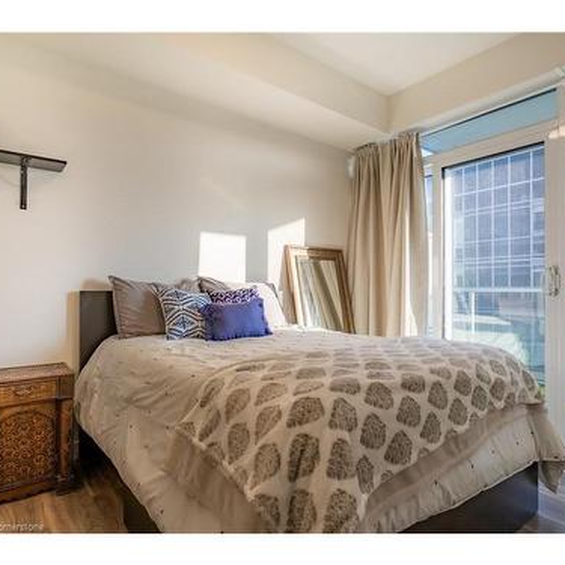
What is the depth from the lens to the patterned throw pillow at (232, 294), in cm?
262.1
